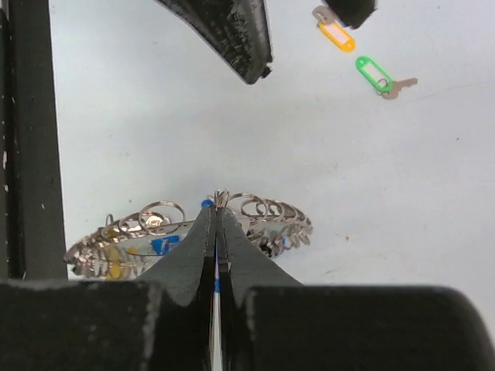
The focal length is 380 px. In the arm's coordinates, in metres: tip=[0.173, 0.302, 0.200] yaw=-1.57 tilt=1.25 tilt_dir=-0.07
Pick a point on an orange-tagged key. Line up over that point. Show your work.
Orange-tagged key: at (335, 32)
Spot straight below the gripper: (175, 266)
Error right in the image ≈ 0.168 m
Error up in the image ≈ 0.256 m
Image right, in the arm's axes = (cos(yaw), sin(yaw)) = (cos(-1.57), sin(-1.57)) = (0.001, -1.000)
Image up, in the arm's axes = (-sin(yaw), cos(yaw)) = (1.000, 0.001)
Move = error right * image right + error up * image up = 0.168 * (0.001, -1.000) + 0.256 * (1.000, 0.001) = (0.256, -0.168) m
Target = tip + move = (0.173, 0.302) + (0.256, -0.168) = (0.429, 0.134) m
Distance to move = sqrt(0.256^2 + (-0.168)^2) = 0.306 m
Already lined up (within 0.02 m)? 0.306 >= 0.02, so no
